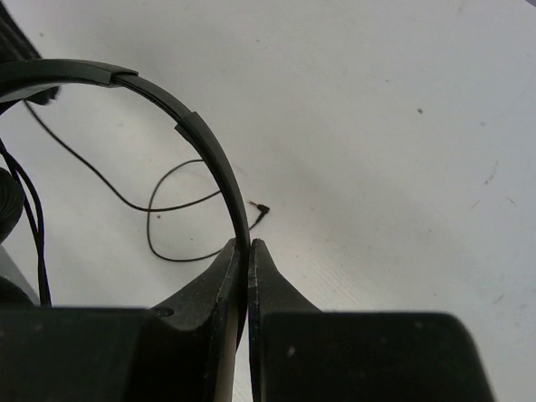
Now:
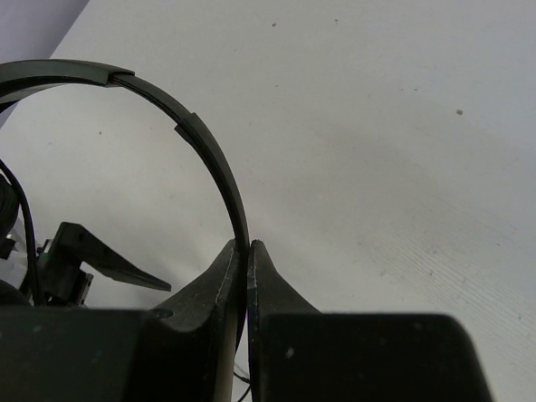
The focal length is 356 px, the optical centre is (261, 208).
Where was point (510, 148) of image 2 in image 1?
[454, 152]
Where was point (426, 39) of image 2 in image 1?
[405, 39]
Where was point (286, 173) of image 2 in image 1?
[252, 128]
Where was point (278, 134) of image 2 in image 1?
[251, 88]
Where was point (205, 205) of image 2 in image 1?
[158, 142]
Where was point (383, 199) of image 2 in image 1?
[341, 172]
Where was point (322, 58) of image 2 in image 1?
[308, 27]
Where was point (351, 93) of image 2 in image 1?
[329, 68]
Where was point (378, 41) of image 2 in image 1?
[362, 27]
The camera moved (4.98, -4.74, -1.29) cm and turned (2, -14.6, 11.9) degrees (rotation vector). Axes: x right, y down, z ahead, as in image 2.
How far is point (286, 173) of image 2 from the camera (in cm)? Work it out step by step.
Same point in image 1: (252, 128)
Lens distortion: small
Corrected for the turn = (252, 128) rotated by (-2, 14.6, -11.9) degrees = (328, 134)
Shift in x = 328 - 286 = 42 px
Pixels from centre = 328 - 261 = 67 px
Depth = (focal length * move right - pixels from centre * move ahead) / shift = (356 * 4.98 - 67 * (-1.29)) / 42 = (1772.88 - (-86.43)) / 42 = 1859.31 / 42 = 44.3 cm
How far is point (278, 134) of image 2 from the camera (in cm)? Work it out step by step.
Same point in image 1: (251, 88)
Lens distortion: small
Corrected for the turn = (251, 88) rotated by (-2, 14.6, -11.9) degrees = (318, 95)
Shift in x = 318 - 278 = 40 px
Pixels from centre = 318 - 261 = 57 px
Depth = (focal length * move right - pixels from centre * move ahead) / shift = (356 * 4.98 - 57 * (-1.29)) / 40 = (1772.88 - (-73.53)) / 40 = 1846.41 / 40 = 46.2 cm
